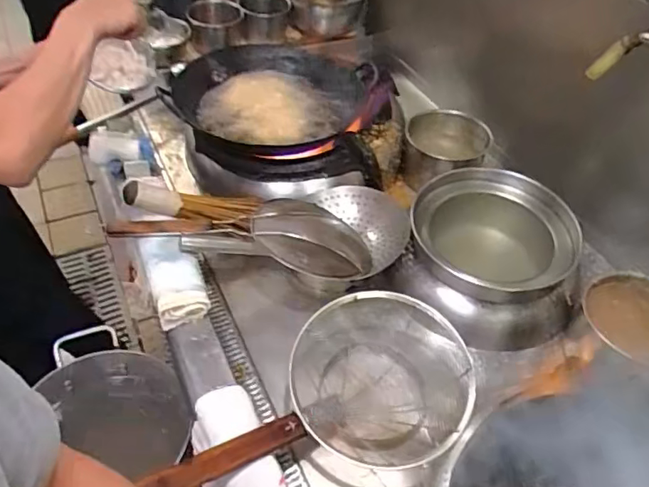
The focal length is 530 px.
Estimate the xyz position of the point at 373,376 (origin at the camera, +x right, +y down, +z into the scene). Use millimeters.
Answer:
(85, 233, 933)

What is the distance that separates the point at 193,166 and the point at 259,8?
2.018 ft

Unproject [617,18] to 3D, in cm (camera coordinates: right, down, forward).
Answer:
(79.9, -61.4, 145.6)

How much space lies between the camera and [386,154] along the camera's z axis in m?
1.215

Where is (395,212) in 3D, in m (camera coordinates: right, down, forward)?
(0.146, -0.064, 1.100)

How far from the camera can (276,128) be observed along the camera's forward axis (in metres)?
1.202

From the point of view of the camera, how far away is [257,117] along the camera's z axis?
48.04 inches

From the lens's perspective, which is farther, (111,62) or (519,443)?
(111,62)

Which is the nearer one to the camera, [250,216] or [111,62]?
[250,216]

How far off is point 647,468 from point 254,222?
2.314 ft

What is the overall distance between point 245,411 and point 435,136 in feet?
2.805

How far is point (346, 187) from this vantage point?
1.144m

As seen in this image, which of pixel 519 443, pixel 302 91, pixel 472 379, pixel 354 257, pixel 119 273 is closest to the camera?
pixel 519 443

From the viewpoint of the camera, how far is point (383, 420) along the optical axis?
2.944ft

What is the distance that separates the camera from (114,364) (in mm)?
1036

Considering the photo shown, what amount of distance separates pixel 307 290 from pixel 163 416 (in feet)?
1.248

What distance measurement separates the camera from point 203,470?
0.691 meters

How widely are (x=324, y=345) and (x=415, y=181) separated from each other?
48.9 cm

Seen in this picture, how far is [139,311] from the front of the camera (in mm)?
1796

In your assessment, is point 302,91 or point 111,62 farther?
point 302,91

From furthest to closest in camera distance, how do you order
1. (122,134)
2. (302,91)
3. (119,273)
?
1. (119,273)
2. (302,91)
3. (122,134)

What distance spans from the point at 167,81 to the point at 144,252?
26.81 inches

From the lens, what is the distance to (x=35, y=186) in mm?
2138
